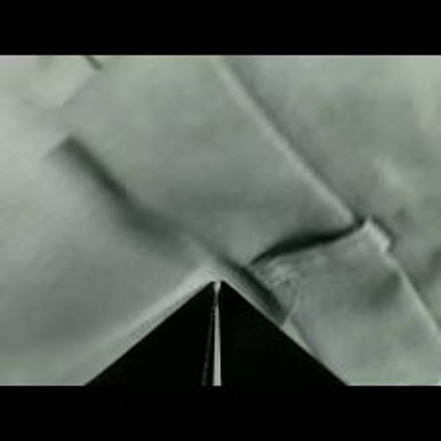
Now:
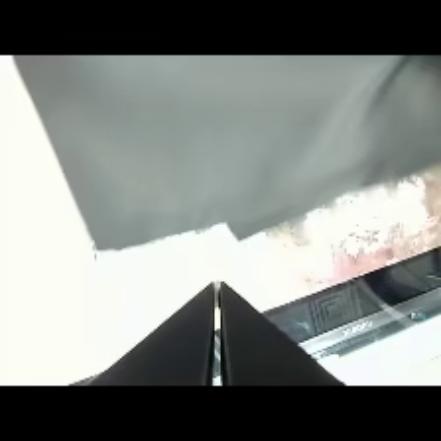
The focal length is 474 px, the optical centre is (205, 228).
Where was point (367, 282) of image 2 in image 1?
out of view
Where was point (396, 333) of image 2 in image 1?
out of view
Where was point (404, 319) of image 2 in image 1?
out of view
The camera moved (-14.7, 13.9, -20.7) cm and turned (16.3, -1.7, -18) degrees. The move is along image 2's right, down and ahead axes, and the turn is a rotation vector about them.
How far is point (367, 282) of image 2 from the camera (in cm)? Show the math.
Match in image 1: out of view, so can't triangulate
Estimated depth ≈ 40.3 cm
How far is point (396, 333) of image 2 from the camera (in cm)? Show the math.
Match in image 1: out of view, so can't triangulate
Estimated depth ≈ 41.9 cm
